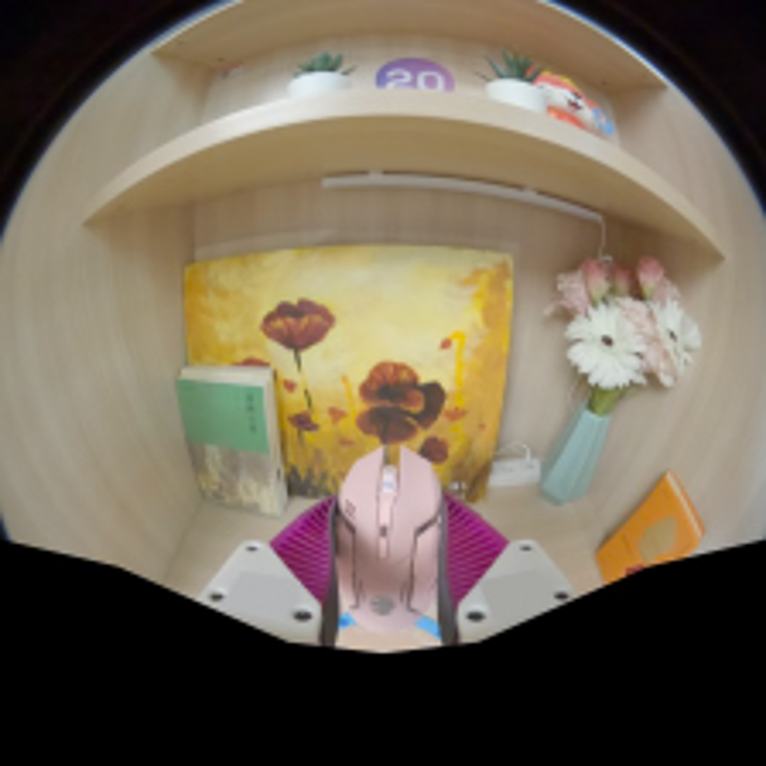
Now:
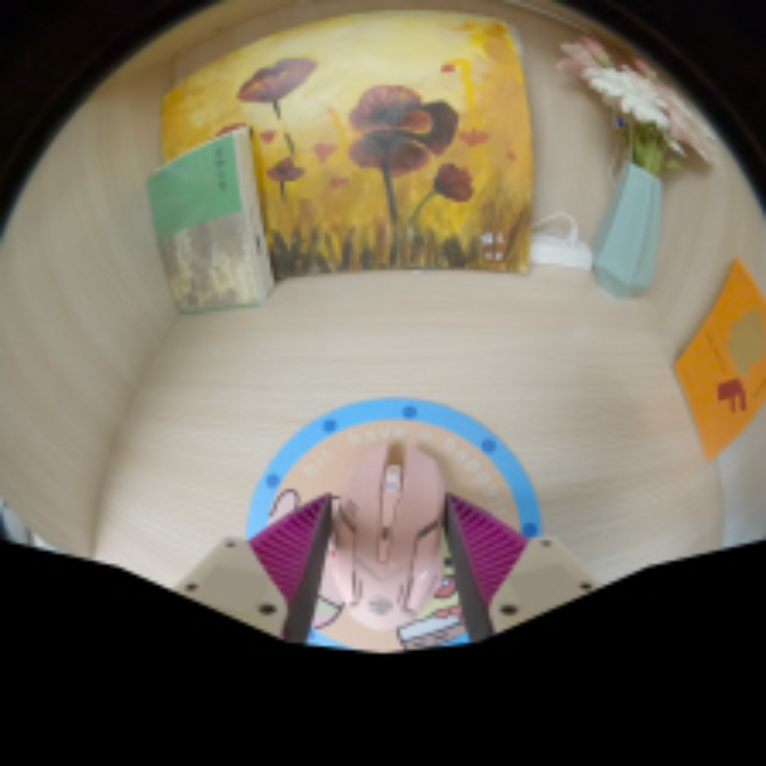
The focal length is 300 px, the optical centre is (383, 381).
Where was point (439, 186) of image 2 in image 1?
[423, 452]
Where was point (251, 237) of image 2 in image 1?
[274, 472]
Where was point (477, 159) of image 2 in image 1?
[454, 431]
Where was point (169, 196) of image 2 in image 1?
[200, 411]
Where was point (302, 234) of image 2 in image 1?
[314, 472]
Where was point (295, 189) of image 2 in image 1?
[311, 439]
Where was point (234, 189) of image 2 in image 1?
[263, 436]
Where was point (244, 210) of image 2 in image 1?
[271, 453]
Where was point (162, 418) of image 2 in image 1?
hidden
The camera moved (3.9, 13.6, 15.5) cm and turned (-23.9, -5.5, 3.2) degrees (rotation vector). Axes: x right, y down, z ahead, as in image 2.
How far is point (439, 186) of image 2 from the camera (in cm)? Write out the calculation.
Same point in image 1: (423, 452)
Lens distortion: too large to triangulate
Depth ≈ 27.8 cm
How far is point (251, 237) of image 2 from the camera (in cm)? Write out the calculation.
Same point in image 1: (274, 472)
Lens distortion: too large to triangulate
Depth ≈ 30.8 cm
